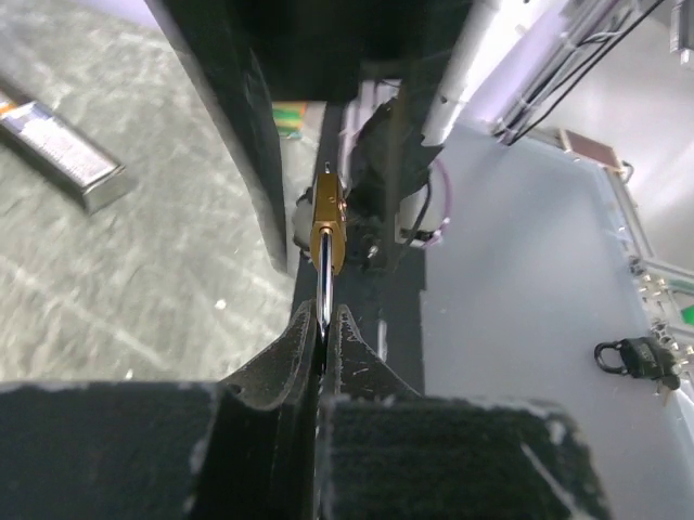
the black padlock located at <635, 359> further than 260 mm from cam yes
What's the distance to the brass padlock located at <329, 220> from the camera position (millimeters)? About 145 mm.
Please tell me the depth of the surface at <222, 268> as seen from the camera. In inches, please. I'd say 18.1 in.
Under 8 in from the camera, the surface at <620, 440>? no
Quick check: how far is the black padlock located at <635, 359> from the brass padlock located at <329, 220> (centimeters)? Around 58.2 cm.
